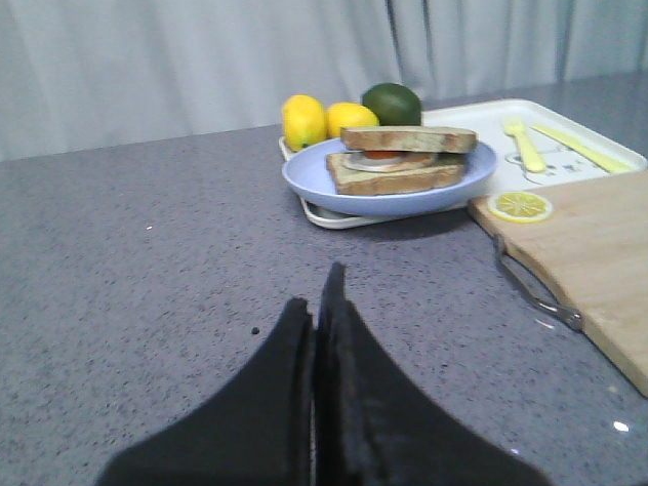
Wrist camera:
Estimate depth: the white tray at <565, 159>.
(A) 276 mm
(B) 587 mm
(B) 587 mm
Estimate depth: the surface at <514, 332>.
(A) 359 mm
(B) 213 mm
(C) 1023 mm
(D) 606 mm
(A) 359 mm
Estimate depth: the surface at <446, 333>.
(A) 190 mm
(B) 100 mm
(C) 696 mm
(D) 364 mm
(D) 364 mm
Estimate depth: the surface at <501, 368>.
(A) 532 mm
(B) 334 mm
(B) 334 mm
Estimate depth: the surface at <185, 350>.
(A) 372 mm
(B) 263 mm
(A) 372 mm
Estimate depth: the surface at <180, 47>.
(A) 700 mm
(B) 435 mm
(A) 700 mm
